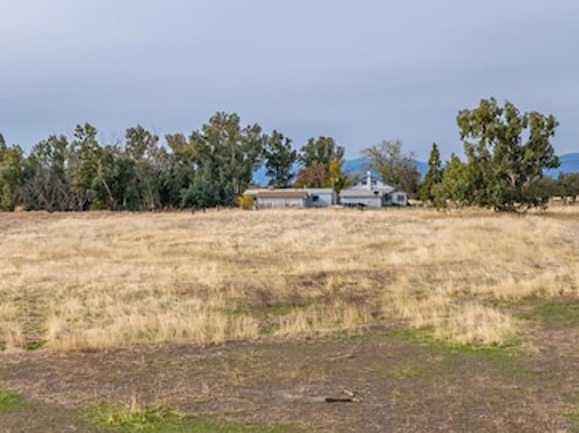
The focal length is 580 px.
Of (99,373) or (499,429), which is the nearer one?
(499,429)

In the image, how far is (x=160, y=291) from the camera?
15.9 meters

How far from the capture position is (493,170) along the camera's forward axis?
56.4 m

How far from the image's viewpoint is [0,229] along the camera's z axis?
40992mm

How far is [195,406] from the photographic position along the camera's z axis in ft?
24.0

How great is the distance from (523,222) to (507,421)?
34.5 m

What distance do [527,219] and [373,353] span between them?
1406 inches

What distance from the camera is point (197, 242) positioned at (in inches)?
1157

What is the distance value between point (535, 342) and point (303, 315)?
4.59 metres

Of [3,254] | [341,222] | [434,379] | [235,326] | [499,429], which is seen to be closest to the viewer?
[499,429]

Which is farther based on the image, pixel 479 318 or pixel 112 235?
pixel 112 235

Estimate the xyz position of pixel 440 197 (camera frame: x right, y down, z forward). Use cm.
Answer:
(1640, -206, 6513)

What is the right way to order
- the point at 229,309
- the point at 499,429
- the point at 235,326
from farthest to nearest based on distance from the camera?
the point at 229,309
the point at 235,326
the point at 499,429

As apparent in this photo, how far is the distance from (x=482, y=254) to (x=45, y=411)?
20.0 meters

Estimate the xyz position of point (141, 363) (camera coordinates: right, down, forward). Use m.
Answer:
(-2.42, 2.41, 9.40)

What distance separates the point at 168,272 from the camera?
19.1 meters

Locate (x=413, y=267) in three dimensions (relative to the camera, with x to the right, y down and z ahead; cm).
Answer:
(431, 181, 2081)

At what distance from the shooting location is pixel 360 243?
28.8m

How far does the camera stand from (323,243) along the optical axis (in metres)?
28.4

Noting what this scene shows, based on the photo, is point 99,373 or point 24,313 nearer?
point 99,373

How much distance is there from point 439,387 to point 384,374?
90cm

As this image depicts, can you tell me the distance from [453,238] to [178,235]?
14.7 metres

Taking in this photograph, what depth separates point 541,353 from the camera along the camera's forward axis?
10015 mm
